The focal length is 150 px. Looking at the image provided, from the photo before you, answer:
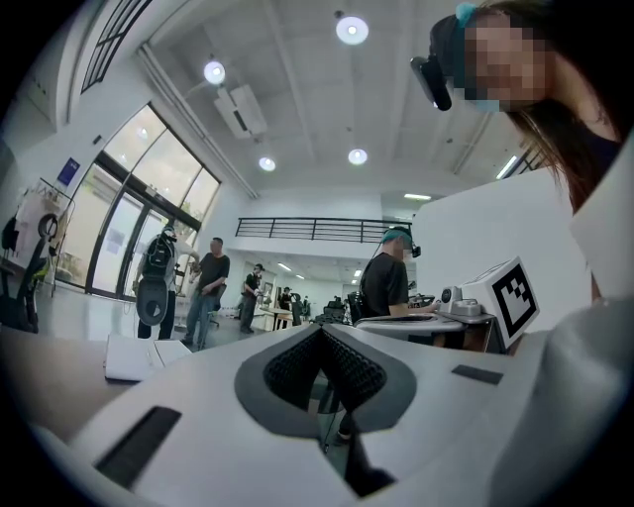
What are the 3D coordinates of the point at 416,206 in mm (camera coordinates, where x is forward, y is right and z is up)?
(5173, 3881, 1833)

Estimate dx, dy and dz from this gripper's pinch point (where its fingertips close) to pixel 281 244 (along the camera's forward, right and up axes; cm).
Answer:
(436.6, -111.8, 31.6)

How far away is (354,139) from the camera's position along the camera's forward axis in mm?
3884

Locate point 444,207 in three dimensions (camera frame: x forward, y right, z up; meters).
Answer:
(2.568, 2.681, 0.966)

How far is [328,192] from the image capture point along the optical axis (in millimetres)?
4940

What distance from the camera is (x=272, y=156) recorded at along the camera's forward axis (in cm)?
463.2

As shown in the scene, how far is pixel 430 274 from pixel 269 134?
589.3cm

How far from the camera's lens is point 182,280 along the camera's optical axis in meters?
3.28

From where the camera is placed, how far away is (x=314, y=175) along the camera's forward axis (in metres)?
5.00

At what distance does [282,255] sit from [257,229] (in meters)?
1.40

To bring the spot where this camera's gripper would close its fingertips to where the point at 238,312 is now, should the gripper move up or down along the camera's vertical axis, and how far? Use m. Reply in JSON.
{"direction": "down", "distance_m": 2.167}

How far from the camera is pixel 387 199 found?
503.7 centimetres

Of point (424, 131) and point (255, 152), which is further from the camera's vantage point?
point (255, 152)

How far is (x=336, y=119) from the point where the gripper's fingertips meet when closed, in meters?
5.02

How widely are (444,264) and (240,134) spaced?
5.97 meters

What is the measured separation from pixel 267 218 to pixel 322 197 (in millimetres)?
1985

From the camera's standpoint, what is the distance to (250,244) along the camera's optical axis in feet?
15.34

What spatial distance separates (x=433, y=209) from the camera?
2.91 m

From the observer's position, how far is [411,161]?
4278 millimetres

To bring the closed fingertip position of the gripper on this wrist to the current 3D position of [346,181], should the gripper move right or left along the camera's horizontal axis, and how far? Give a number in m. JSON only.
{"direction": "right", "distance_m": 0.944}

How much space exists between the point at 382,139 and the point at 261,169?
4.45 metres

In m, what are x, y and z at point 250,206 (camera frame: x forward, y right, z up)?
(5.393, -2.648, 1.801)

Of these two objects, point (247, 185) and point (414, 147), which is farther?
point (247, 185)

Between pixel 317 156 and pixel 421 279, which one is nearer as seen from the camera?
pixel 421 279

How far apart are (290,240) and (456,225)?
13.590 ft
